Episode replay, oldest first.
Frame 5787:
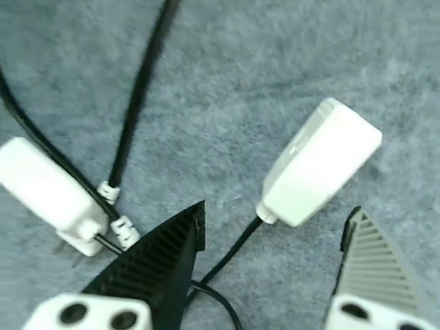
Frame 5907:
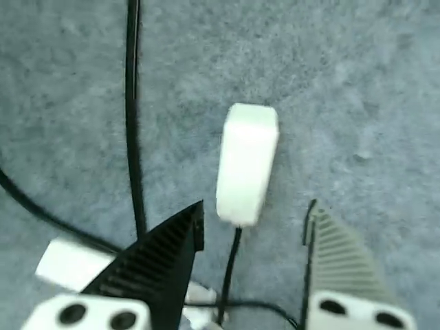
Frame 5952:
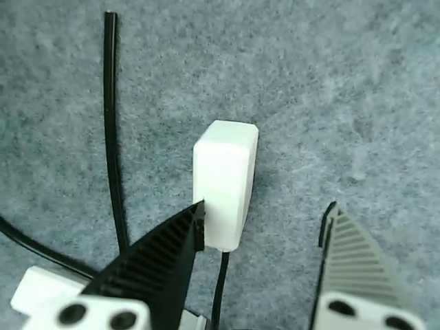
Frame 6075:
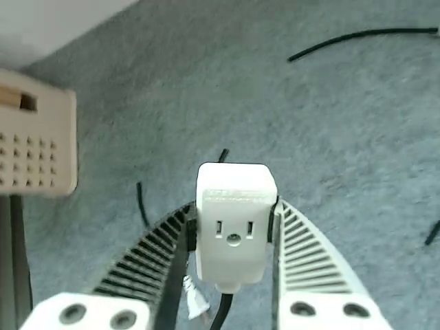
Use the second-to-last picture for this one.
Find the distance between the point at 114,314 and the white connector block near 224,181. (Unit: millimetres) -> 61 mm
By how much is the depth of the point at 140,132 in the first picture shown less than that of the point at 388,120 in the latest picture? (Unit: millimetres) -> 122 mm
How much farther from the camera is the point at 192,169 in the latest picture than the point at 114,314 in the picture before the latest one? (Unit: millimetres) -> 261 mm
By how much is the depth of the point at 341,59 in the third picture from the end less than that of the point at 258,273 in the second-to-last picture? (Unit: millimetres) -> 27 mm
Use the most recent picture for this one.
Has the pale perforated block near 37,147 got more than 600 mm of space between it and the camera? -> no
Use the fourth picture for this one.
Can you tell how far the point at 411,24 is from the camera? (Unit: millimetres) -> 274 mm
